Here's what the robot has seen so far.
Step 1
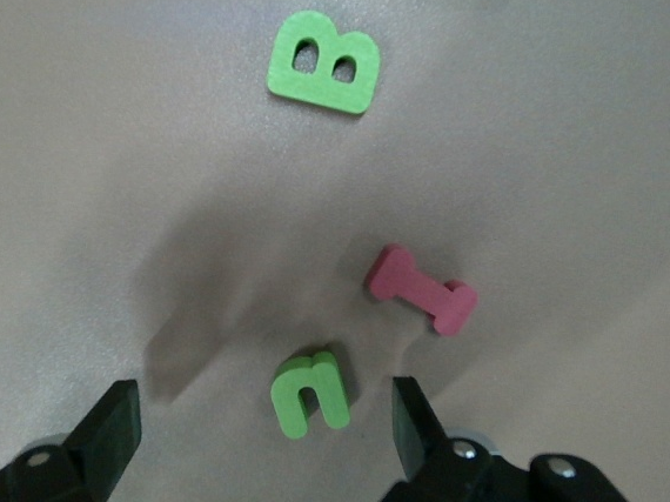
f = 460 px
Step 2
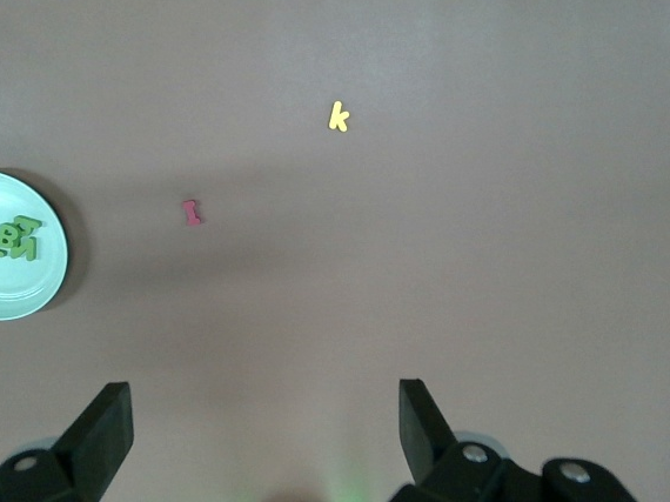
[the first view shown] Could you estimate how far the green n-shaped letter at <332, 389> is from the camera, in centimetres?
roughly 14.5 centimetres

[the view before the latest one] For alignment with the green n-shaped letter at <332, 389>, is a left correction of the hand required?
no

